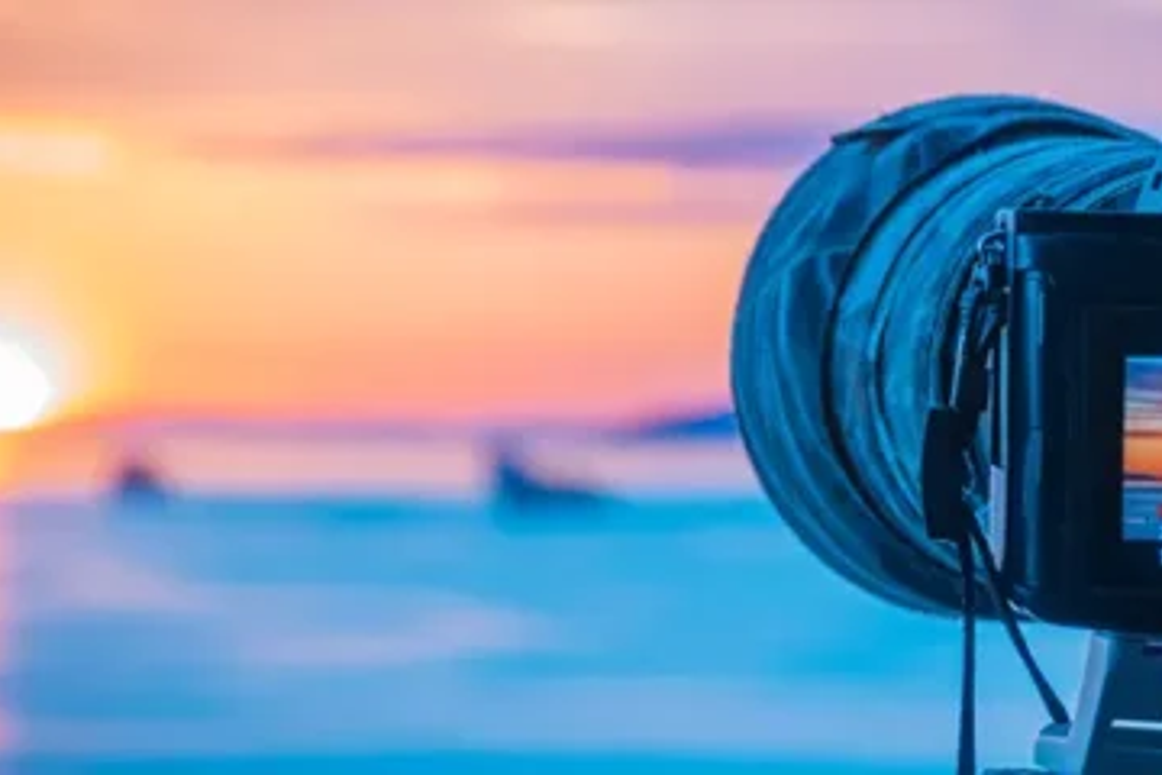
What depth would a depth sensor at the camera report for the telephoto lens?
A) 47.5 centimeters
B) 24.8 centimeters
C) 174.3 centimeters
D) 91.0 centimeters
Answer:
D
